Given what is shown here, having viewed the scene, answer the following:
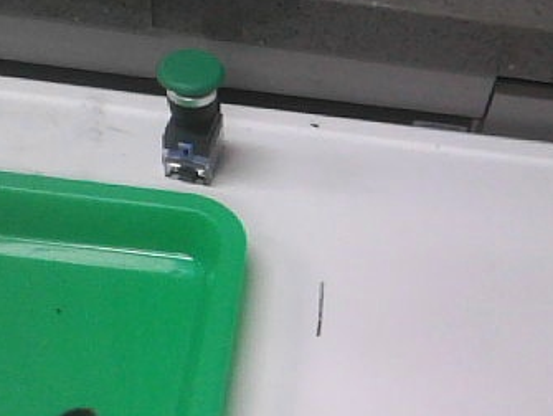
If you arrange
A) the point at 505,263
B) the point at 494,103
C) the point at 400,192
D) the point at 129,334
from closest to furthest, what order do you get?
the point at 129,334
the point at 505,263
the point at 400,192
the point at 494,103

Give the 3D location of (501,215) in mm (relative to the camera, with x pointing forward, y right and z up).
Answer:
(521, 146, -5)

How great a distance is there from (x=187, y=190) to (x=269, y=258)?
7.4 centimetres

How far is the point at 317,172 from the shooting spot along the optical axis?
1.755 ft

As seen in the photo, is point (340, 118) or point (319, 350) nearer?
point (319, 350)

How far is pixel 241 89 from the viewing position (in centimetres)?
58.2

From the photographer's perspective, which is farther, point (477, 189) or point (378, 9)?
point (477, 189)

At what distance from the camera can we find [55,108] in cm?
55.7

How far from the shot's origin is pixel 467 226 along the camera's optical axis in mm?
511

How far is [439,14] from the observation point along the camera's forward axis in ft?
1.650

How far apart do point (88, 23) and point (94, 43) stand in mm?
29

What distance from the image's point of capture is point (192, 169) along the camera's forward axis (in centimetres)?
50.9

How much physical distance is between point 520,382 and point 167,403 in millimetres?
190

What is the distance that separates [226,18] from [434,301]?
219 mm

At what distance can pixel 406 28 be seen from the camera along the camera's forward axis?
0.511 metres

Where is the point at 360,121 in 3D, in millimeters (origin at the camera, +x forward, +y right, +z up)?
(577, 60, 62)

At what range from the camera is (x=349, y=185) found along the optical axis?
52.9 cm

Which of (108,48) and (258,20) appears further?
(108,48)

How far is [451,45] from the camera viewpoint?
515 mm

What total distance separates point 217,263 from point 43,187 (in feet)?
0.349

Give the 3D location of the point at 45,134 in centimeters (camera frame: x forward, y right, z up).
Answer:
(53.9, -14.8, 4.7)

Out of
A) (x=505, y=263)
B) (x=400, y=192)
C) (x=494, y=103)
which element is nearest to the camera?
(x=505, y=263)

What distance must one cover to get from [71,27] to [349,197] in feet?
0.695
